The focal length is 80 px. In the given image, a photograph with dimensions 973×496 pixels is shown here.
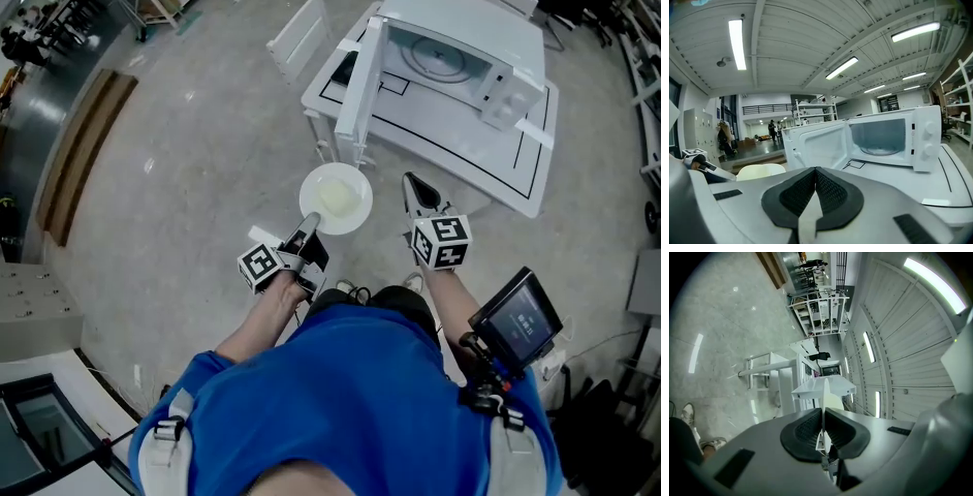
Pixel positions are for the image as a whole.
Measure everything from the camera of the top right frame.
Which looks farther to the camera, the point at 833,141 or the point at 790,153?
the point at 833,141

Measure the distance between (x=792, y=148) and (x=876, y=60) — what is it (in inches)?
144.32

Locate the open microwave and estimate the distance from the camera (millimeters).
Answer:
(886,136), 502 millimeters

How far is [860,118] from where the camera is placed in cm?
40.5

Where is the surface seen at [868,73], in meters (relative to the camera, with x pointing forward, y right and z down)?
(3.079, 2.026, -2.073)

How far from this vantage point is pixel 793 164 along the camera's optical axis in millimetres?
204

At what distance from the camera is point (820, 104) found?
348.8 centimetres

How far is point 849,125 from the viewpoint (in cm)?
46.9

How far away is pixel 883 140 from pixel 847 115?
4814 millimetres

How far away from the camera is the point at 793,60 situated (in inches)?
76.17

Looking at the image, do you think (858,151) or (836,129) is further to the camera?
(858,151)

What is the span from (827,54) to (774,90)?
7.702ft

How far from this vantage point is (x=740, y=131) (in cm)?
488.4

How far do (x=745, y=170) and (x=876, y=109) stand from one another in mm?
6027

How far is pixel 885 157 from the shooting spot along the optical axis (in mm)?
323

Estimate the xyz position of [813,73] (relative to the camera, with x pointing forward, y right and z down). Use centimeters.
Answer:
(279.1, -23.2, -177.2)

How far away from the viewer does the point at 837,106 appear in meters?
5.41

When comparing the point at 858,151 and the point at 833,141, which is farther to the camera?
the point at 858,151

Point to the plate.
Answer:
[761,170]
